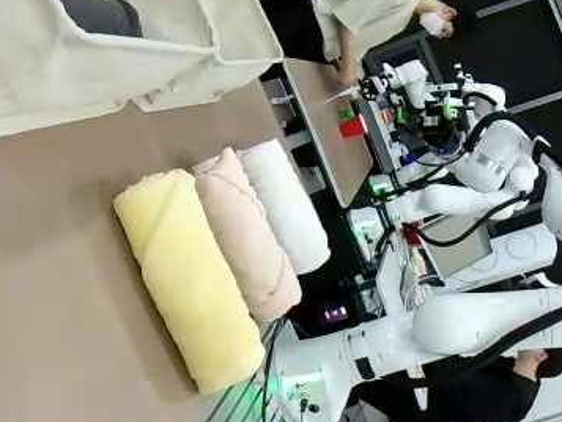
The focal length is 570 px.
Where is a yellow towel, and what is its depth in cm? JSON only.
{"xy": [189, 277], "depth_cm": 52.0}
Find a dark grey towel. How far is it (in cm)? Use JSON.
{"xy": [98, 10], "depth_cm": 45.5}
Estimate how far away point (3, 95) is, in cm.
34.1
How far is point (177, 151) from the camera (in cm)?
69.3
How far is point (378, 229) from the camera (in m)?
2.10
